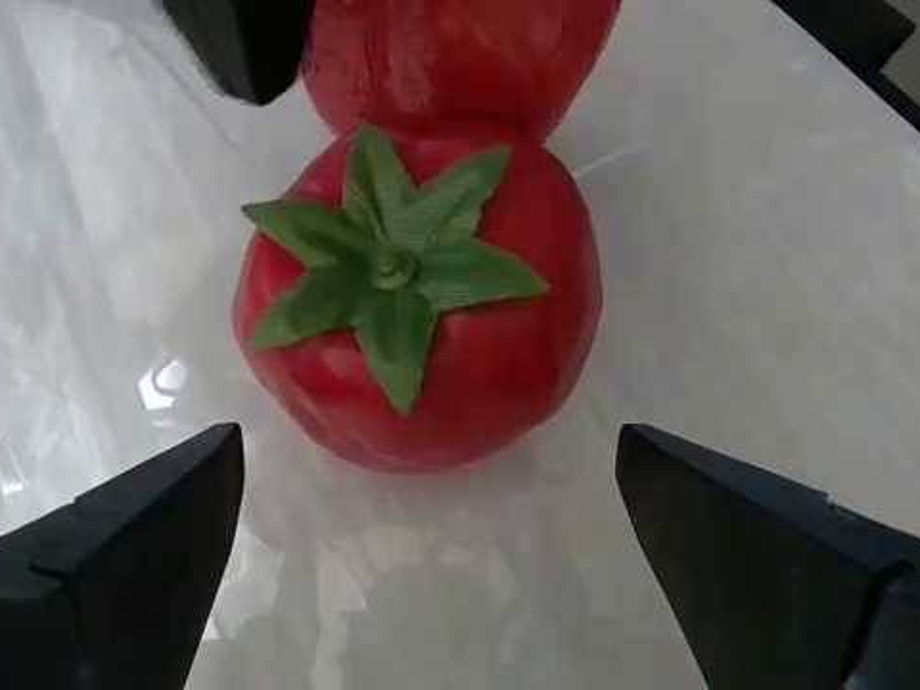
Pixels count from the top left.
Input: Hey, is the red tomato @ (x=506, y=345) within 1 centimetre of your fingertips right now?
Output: No.
